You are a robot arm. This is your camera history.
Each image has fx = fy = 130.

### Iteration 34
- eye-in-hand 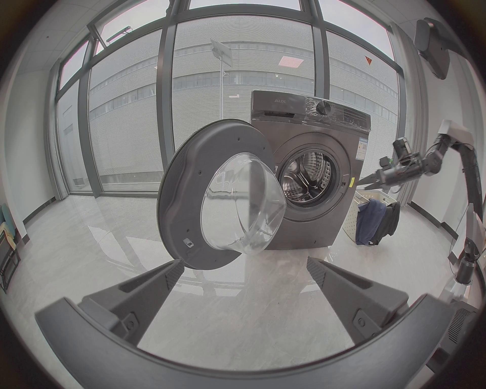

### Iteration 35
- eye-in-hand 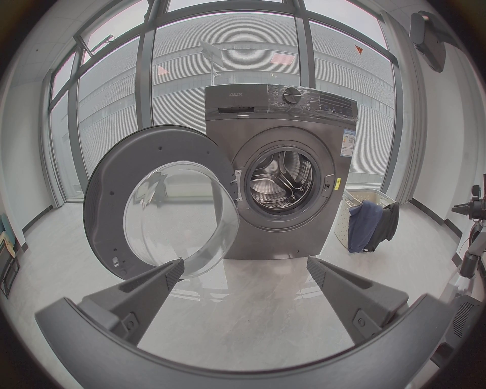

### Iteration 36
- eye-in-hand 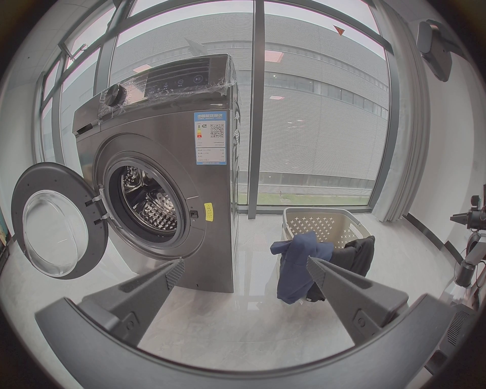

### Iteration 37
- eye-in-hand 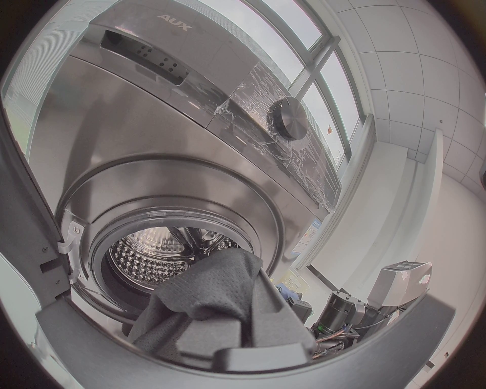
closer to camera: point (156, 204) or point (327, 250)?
point (156, 204)
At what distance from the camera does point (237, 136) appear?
14.2 cm
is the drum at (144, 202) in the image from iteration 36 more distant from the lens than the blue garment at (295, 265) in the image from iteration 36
yes
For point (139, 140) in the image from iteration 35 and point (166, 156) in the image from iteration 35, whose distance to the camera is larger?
point (166, 156) in the image from iteration 35
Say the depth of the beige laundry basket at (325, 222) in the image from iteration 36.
62.1 cm
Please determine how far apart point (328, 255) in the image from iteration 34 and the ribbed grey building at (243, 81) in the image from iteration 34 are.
154.6 cm
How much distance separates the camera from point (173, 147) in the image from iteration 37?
12.1 cm
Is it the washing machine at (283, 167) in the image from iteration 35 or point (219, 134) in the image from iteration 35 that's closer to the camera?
point (219, 134) in the image from iteration 35
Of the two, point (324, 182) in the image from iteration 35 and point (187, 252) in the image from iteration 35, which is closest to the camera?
point (187, 252) in the image from iteration 35
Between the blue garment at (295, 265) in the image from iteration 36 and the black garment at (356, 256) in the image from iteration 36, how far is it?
26.7 cm
